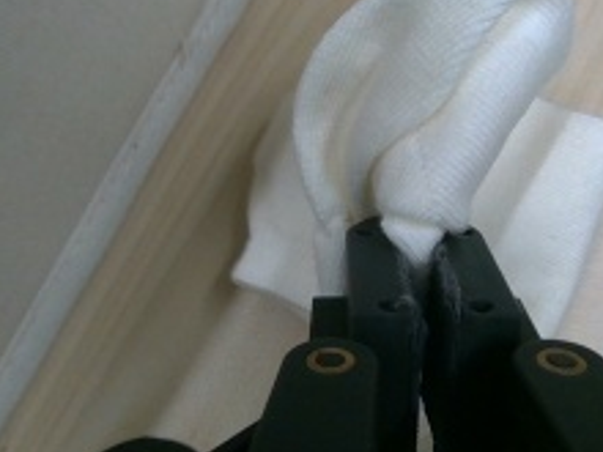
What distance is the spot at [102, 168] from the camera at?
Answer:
About 136 mm.
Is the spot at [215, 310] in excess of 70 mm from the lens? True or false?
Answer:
True
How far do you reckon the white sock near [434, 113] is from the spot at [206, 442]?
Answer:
Close to 93 mm.
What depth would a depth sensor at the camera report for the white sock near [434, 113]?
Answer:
Roughly 98 mm.
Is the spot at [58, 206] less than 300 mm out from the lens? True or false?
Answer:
True
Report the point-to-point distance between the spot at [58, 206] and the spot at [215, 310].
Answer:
That's roughly 41 mm.
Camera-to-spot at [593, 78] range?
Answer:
About 131 mm.
